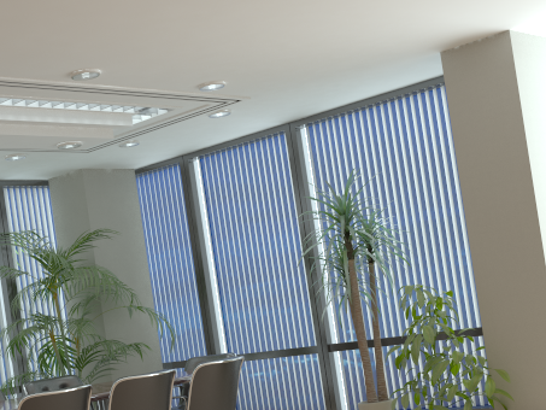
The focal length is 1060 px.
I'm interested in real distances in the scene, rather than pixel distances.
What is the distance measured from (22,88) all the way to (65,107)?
0.96 meters

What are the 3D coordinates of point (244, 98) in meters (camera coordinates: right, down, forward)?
(-0.26, -0.91, 9.29)

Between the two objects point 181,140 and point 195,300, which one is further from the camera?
point 195,300

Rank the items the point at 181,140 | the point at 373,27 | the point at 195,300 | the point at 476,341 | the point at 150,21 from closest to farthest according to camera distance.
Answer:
the point at 150,21
the point at 373,27
the point at 476,341
the point at 181,140
the point at 195,300

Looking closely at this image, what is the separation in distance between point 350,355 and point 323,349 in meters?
0.27

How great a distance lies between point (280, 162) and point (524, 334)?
365 cm

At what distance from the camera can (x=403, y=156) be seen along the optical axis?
1019cm

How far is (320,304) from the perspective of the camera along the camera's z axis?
10.7 m

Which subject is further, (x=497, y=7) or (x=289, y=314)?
(x=289, y=314)

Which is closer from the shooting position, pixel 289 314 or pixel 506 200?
pixel 506 200

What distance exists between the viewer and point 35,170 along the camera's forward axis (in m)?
11.3

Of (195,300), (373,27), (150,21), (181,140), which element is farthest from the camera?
(195,300)

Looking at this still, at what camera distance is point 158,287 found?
12.3m

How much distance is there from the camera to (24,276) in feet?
38.3

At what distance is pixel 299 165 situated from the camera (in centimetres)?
1080

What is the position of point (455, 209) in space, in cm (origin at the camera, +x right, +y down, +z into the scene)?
(164, 5, 988)

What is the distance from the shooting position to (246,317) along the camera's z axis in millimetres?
11463

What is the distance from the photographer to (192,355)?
11986 mm

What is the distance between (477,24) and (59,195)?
5532mm

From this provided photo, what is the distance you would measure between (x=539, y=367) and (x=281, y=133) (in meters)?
3.91

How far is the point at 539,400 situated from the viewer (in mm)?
8293

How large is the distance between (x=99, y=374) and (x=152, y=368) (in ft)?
2.16

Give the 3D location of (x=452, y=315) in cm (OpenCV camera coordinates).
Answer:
(163, 101, 985)
